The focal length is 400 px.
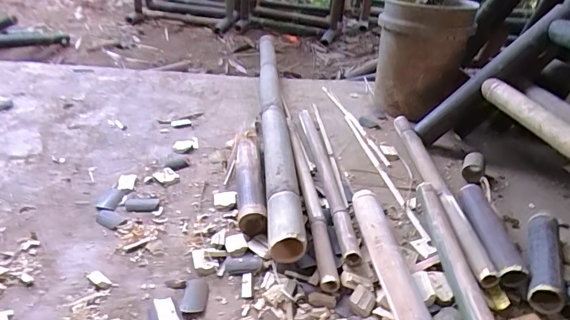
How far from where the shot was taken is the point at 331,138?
1186 mm

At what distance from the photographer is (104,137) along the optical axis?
111.0 cm

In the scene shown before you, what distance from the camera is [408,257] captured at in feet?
2.606

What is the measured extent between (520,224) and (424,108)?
1.661 ft

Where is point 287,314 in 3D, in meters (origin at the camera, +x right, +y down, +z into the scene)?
(0.004, 0.258, 0.673)

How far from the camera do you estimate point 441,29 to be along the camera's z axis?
1.139 meters

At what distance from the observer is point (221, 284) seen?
0.718 metres

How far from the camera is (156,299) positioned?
0.680 m

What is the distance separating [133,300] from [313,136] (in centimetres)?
60.3

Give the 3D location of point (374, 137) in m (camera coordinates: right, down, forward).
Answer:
(0.265, -0.066, 1.195)

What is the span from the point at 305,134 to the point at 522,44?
621mm

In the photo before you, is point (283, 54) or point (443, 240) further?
point (283, 54)

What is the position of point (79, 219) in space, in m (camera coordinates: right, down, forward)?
(-0.424, 0.123, 0.830)

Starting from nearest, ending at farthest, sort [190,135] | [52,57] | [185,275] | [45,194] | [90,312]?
[90,312]
[185,275]
[45,194]
[190,135]
[52,57]

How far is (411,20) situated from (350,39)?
1567mm

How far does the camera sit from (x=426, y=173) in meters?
1.020

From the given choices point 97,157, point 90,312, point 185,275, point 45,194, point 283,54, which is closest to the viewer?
point 90,312

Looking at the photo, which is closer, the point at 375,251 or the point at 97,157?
the point at 375,251

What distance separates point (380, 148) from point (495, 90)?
0.330 metres

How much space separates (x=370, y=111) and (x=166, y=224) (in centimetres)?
80.6

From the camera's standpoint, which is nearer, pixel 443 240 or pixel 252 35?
pixel 443 240

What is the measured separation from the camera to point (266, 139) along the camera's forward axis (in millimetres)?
1023

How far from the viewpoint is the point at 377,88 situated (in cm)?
135.5
